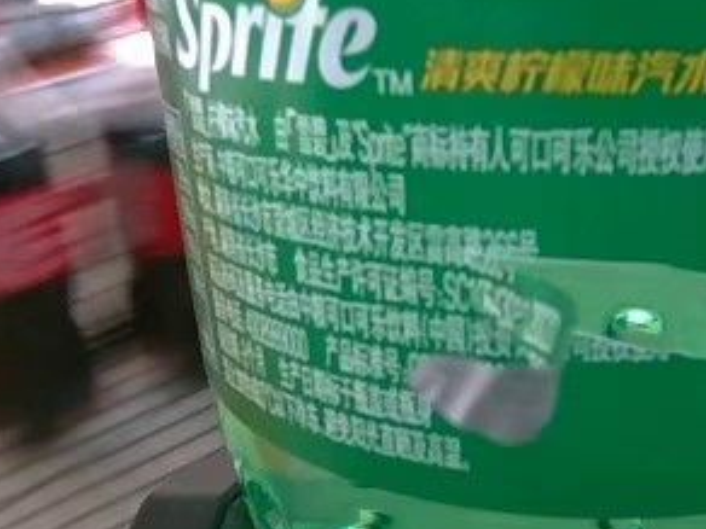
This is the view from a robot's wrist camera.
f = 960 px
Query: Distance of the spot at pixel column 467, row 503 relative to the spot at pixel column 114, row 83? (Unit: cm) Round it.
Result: Roughly 30 centimeters in a straight line.
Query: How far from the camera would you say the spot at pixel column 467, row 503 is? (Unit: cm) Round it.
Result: 6 centimeters from the camera.
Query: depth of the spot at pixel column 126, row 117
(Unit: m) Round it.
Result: It's roughly 0.33 meters from the lens.
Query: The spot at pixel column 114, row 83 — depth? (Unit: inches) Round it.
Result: Maybe 13 inches.
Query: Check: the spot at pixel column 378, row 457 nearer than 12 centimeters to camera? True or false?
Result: true
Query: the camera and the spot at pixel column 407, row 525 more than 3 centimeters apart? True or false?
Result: true
